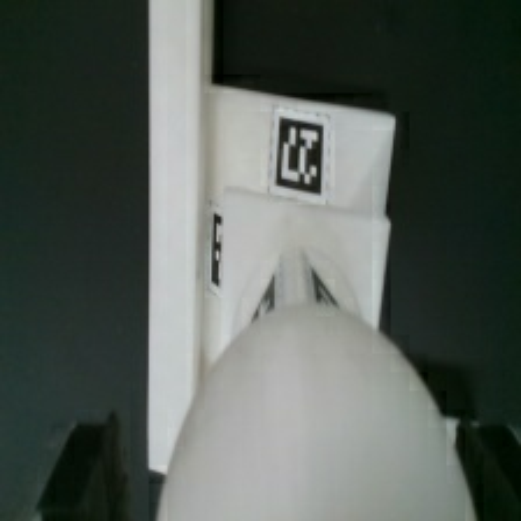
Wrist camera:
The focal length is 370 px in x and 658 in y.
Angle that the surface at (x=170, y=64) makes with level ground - 2 degrees
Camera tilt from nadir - 18 degrees
